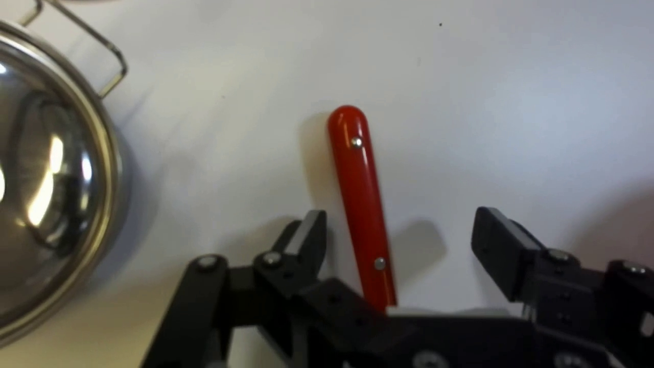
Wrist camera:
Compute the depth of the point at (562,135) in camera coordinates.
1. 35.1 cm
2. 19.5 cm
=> 2. 19.5 cm
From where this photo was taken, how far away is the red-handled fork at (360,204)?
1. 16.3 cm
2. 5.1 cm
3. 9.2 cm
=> 1. 16.3 cm
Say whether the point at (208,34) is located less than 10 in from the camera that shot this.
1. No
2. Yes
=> 2. Yes
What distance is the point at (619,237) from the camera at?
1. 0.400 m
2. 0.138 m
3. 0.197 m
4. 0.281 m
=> 3. 0.197 m
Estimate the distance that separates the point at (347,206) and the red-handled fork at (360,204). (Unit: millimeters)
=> 6 mm
